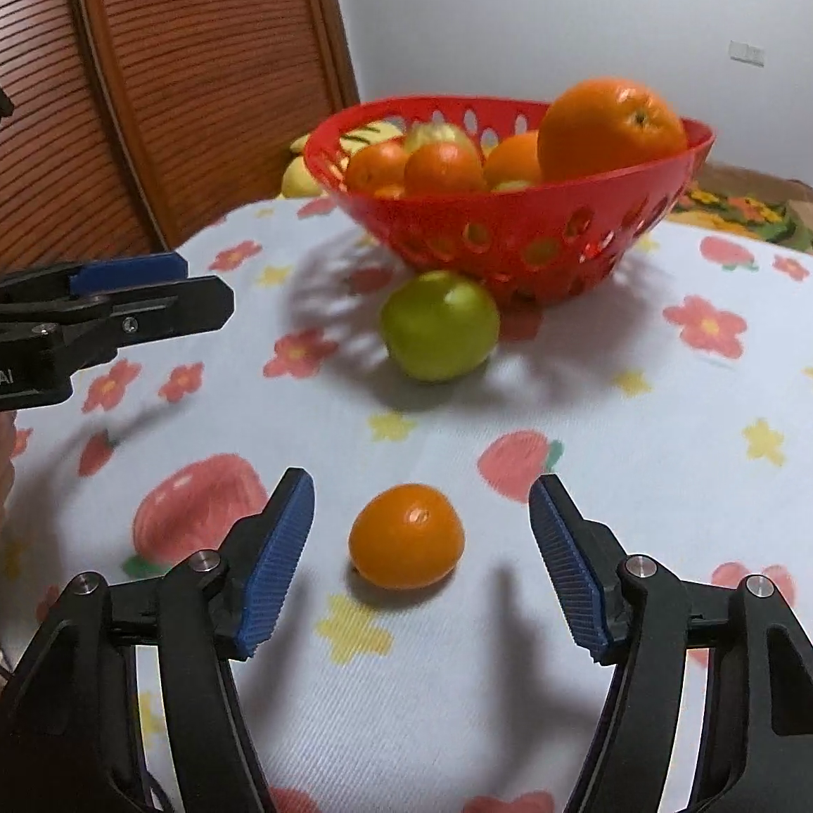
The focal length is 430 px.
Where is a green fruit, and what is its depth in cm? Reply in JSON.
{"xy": [441, 325], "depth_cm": 17.9}
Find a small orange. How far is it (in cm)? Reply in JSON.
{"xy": [406, 536], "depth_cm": 12.3}
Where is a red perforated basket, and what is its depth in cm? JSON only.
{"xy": [523, 207], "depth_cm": 14.9}
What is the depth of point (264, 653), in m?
0.123
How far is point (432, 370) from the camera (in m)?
0.189
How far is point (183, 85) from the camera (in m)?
0.661
